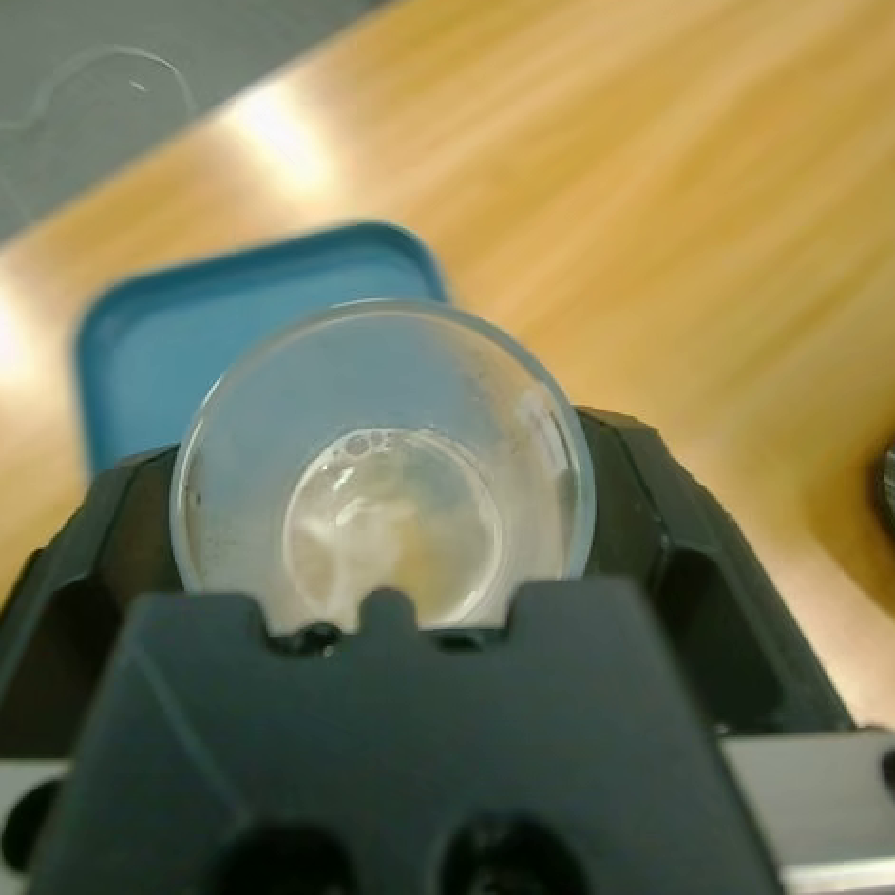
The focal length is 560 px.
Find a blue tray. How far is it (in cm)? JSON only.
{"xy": [160, 335], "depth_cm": 26.3}
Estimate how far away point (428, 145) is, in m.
0.286
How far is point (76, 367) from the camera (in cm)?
24.8
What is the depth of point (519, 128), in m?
0.287
